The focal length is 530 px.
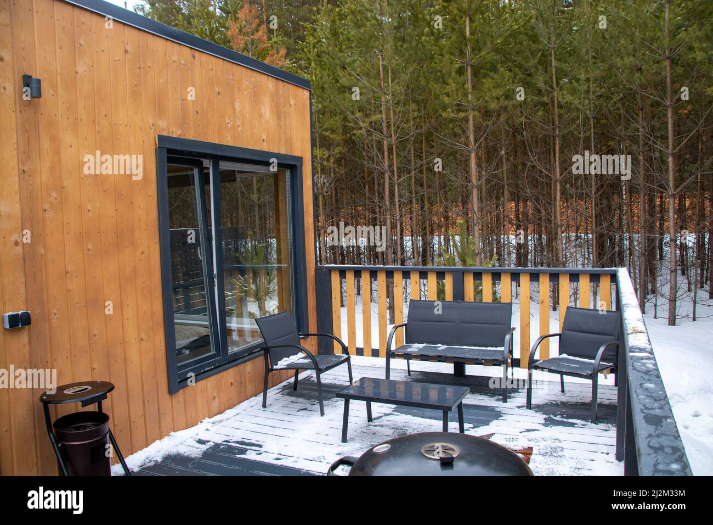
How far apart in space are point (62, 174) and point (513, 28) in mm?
10544

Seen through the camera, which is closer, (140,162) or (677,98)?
(140,162)

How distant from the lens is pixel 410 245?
59.1 feet

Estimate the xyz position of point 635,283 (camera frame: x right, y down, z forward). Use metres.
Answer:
(7.31, 0.55, 13.97)

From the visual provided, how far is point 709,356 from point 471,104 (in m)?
6.74

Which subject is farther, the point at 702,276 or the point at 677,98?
the point at 702,276

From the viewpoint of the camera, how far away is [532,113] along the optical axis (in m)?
12.8

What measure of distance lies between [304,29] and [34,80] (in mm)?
14198

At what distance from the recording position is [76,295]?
123 inches

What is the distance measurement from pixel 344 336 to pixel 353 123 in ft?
18.4

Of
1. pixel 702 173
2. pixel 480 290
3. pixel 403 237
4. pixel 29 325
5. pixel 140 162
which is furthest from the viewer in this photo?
pixel 403 237

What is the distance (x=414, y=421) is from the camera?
3.97m

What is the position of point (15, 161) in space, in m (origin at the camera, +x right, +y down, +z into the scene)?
(-1.76, -0.52, 2.76)

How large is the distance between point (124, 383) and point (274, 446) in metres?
1.06

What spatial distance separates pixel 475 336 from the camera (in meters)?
4.84

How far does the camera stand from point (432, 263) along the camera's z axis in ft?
54.6

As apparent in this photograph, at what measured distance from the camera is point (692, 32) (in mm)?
10102

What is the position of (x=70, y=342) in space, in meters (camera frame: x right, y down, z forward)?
(-1.64, 0.46, 3.06)

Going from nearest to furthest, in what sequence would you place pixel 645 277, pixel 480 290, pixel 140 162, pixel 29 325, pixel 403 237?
pixel 29 325 < pixel 140 162 < pixel 480 290 < pixel 645 277 < pixel 403 237

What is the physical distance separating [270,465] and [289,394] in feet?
4.73

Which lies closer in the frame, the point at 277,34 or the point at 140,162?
the point at 140,162

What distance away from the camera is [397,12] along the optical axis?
11.7 m

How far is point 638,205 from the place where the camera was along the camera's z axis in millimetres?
14719
